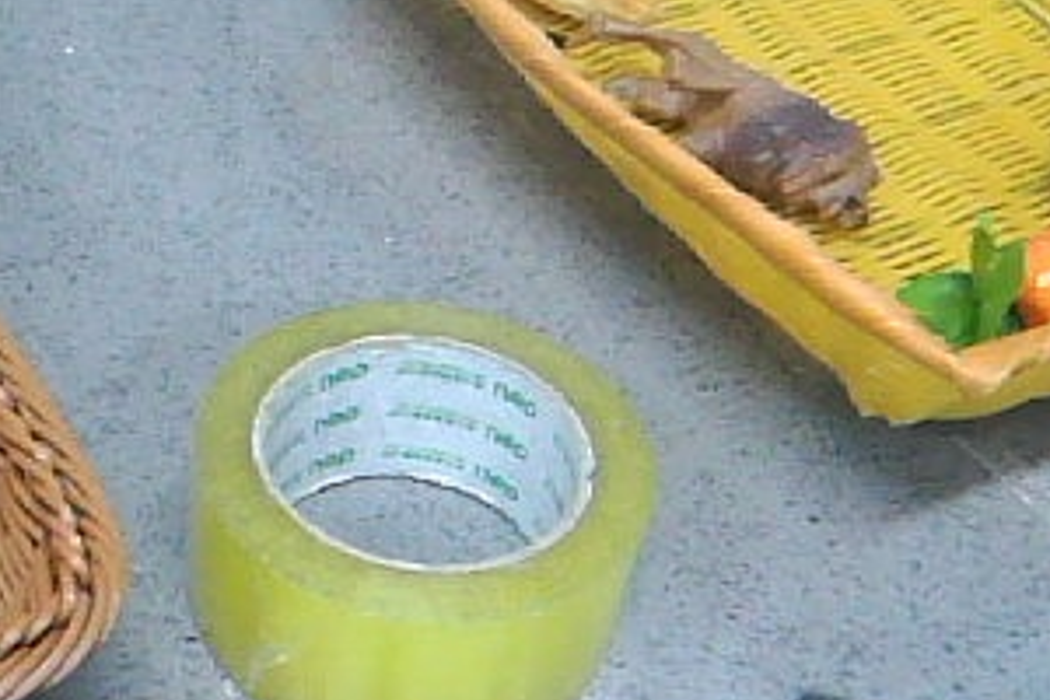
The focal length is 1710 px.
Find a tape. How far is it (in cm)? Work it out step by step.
Location: (397, 656)
Opposite edges: (194, 528), (645, 528)
Span in pixels = 645 - 194 = 451 px
Actual span ≈ 10.4 cm
Depth = focal length * actual span / span in pixels = 1710 * 10.4 / 451 = 39.4 cm
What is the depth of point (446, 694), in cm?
38.7
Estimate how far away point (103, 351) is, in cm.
48.9
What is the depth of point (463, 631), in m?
0.37
